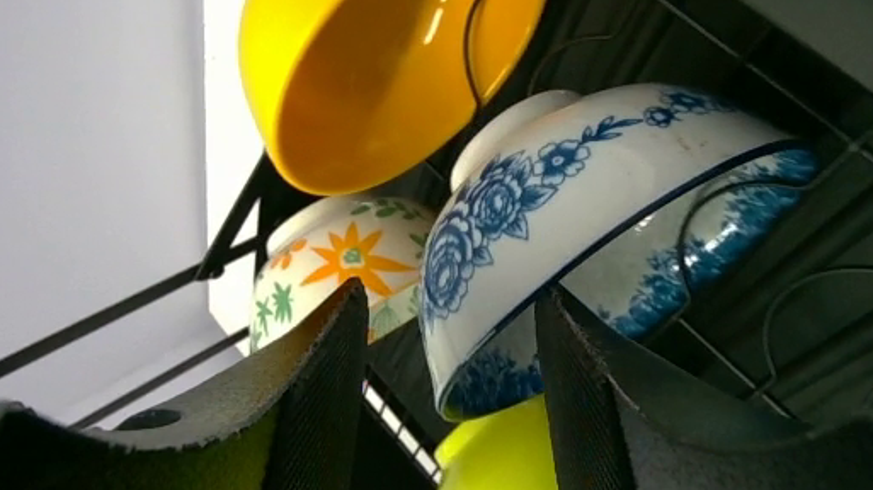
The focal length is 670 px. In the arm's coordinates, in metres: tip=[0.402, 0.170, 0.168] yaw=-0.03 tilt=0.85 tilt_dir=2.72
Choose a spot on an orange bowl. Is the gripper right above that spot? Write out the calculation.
Orange bowl: pixel (363, 38)
Spot straight below the gripper: (462, 276)
Error right in the image ≈ -0.104 m
Error up in the image ≈ 0.015 m
Image right, in the arm's axes = (cos(yaw), sin(yaw)) = (cos(-0.03), sin(-0.03)) = (1.000, -0.030)
Image up, in the arm's axes = (-sin(yaw), cos(yaw)) = (0.030, 1.000)
Move = error right × image right + error up × image up = -0.104 × (1.000, -0.030) + 0.015 × (0.030, 1.000) = (-0.104, 0.018) m
Target = tip + move = (0.402, 0.170) + (-0.104, 0.018) = (0.298, 0.188) m
Distance to move = √((-0.104)² + 0.018²) = 0.106 m
Lined up (within 0.02 m)? 0.106 ≥ 0.02, so no
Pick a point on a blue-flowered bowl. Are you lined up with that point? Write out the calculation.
Blue-flowered bowl: pixel (582, 193)
Spot straight below the gripper: (462, 276)
Error right in the image ≈ 0.016 m
Error up in the image ≈ 0.022 m
Image right, in the arm's axes = (cos(yaw), sin(yaw)) = (cos(-0.03), sin(-0.03)) = (1.000, -0.030)
Image up, in the arm's axes = (-sin(yaw), cos(yaw)) = (0.030, 1.000)
Move = error right × image right + error up × image up = 0.016 × (1.000, -0.030) + 0.022 × (0.030, 1.000) = (0.017, 0.022) m
Target = tip + move = (0.402, 0.170) + (0.017, 0.022) = (0.419, 0.192) m
Distance to move = √(0.017² + 0.022²) = 0.028 m
Lined up (within 0.02 m)? 0.028 ≥ 0.02, so no
